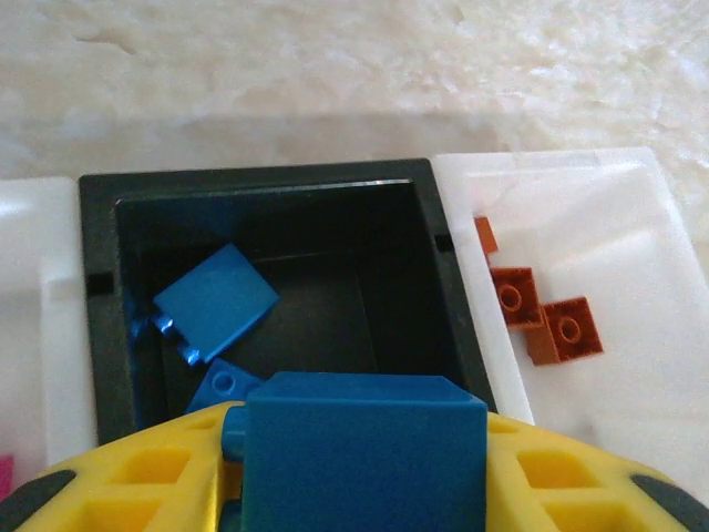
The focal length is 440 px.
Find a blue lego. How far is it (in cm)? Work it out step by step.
Location: (213, 305)
Edges: (178, 332), (255, 270)
Apparent span = √((255 − 178)² + (332 − 270)²) = 99 px
Actual span ≈ 3.8 cm
Distance from the camera = focal length × actual span ÷ apparent span = 440 × 3.8 ÷ 99 = 16.9 cm
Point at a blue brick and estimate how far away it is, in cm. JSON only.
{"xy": [227, 382], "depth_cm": 17.6}
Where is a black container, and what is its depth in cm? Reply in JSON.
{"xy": [348, 241], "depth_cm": 21.2}
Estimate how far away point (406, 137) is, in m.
0.265
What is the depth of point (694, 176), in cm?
33.1
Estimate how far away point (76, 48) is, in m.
0.222
